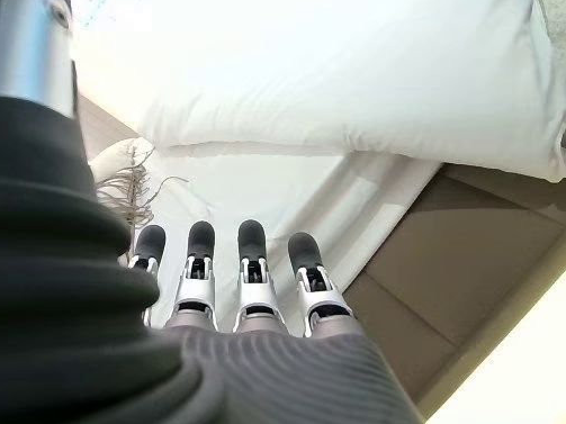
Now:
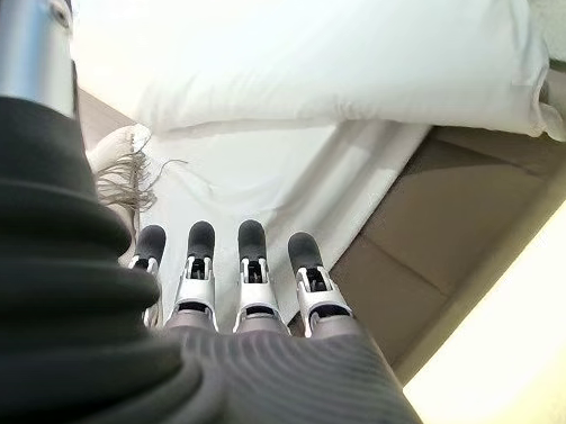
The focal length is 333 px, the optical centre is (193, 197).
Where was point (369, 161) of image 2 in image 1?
[376, 195]
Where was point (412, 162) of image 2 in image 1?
[421, 199]
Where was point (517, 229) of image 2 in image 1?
[531, 279]
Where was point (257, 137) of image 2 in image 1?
[260, 161]
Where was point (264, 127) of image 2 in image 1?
[269, 151]
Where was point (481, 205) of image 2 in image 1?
[493, 250]
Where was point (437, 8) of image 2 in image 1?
[456, 43]
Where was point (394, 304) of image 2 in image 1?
[397, 350]
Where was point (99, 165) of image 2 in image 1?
[98, 177]
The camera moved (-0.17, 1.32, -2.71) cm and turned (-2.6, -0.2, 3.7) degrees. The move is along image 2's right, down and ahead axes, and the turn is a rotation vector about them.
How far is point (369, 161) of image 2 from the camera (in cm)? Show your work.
In image 1: (376, 195)
Lens distortion: small
Corrected for the turn = (376, 195) rotated by (2.6, 0.2, -3.7) degrees = (377, 168)
Disparity in x = 377 - 369 = 8 px, too small to triangulate
Estimated depth ≈ 56.5 cm
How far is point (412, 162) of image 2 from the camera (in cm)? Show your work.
In image 1: (421, 199)
Lens distortion: small
Corrected for the turn = (421, 199) rotated by (2.6, 0.2, -3.7) degrees = (422, 169)
Disparity in x = 422 - 412 = 10 px
Pixels from centre = 422 - 193 = 229 px
Depth = (focal length * move right - pixels from centre * move ahead) / disparity = (333 * (-0.17) - 229 * (-2.71)) / 10 = (-56.61 - (-620.59)) / 10 = 563.98 / 10 = 56.4 cm
